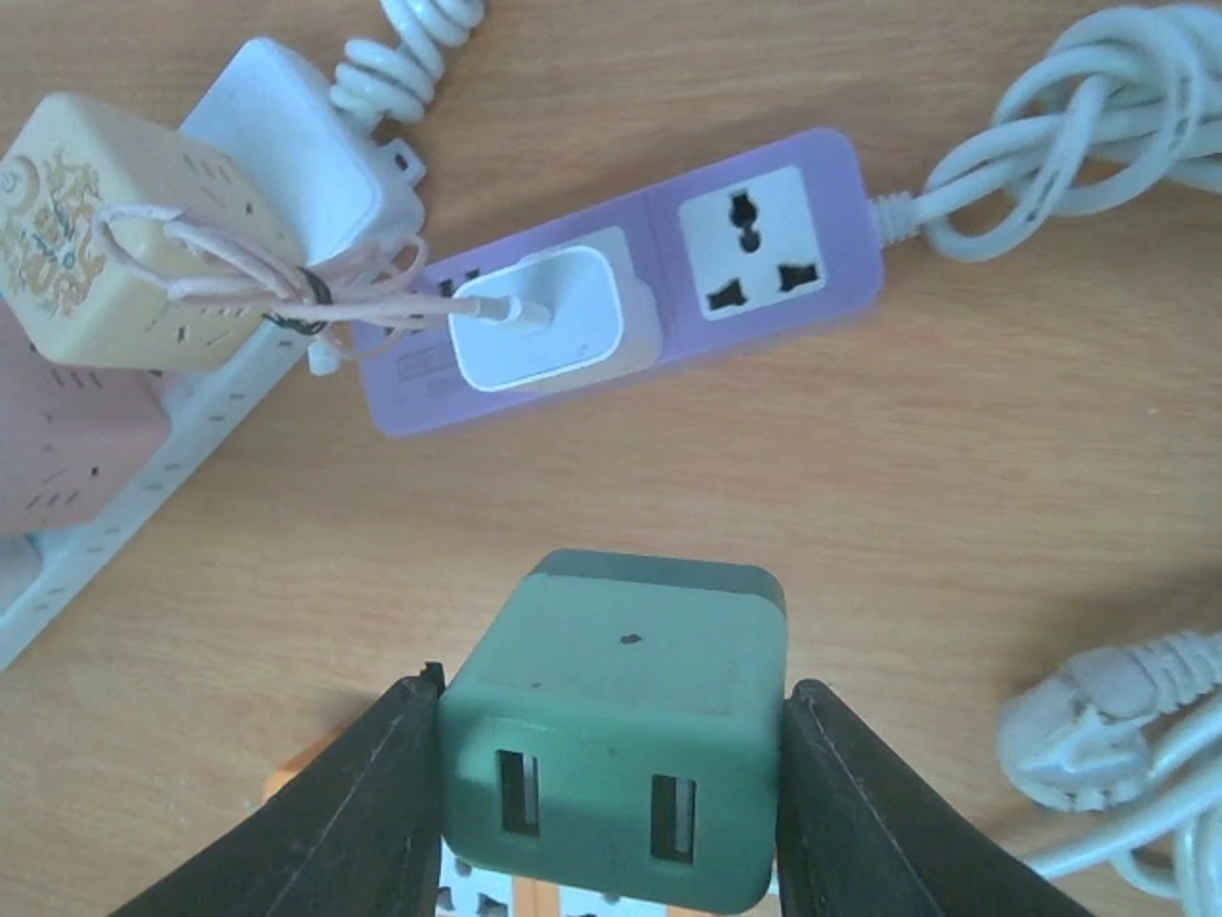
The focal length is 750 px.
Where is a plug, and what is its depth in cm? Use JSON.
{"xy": [608, 717], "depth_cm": 8.1}
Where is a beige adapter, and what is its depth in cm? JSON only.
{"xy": [83, 157], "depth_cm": 19.1}
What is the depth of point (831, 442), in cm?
22.5
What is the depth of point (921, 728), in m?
0.22
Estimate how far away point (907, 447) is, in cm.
21.8
